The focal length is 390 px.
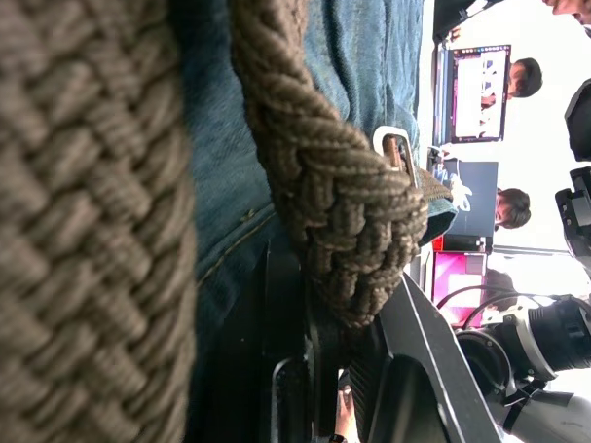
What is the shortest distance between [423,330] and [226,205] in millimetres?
54

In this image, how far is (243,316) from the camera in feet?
0.211

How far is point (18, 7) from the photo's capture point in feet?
0.149

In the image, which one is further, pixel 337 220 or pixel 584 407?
pixel 584 407

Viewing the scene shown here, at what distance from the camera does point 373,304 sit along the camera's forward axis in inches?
2.44

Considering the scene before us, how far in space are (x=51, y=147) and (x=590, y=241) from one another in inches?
9.42

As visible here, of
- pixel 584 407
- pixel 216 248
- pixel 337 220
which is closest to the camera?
pixel 337 220

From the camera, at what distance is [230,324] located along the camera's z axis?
6.3 centimetres

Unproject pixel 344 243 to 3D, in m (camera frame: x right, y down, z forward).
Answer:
(0.007, 0.003, 0.057)

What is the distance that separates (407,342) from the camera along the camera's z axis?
0.202 ft

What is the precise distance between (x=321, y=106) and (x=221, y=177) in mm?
43

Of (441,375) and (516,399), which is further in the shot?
(516,399)

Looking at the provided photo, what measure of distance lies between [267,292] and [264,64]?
0.037m

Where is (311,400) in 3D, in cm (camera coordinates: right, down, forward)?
(0.3, 3.0, 6.4)

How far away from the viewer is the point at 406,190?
0.056 metres

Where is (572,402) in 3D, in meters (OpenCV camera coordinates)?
(0.222, 0.145, 0.297)

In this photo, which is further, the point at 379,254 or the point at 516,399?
the point at 516,399

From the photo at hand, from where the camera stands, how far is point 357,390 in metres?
0.066

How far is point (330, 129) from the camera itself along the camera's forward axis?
54mm

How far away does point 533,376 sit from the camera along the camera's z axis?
0.307 metres

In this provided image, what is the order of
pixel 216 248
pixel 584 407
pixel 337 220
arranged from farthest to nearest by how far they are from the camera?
pixel 584 407 → pixel 216 248 → pixel 337 220

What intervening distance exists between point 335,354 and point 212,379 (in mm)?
21
